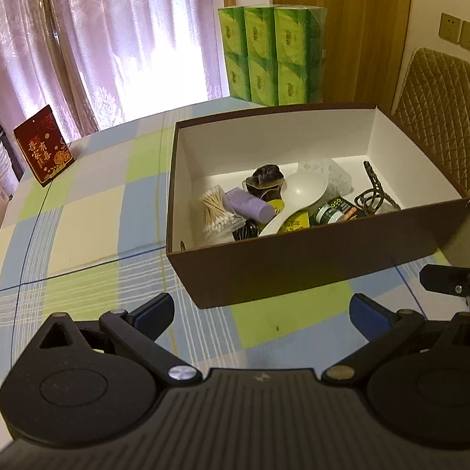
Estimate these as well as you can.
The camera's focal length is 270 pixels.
### In a largest-first ranking, would it be wrong to place the brown box @ (219, 149) behind the purple tube @ (244, 203)?
yes

### Suppose the robot's fingers can barely span the brown box @ (219, 149). Would they span the purple tube @ (244, 203)?
yes

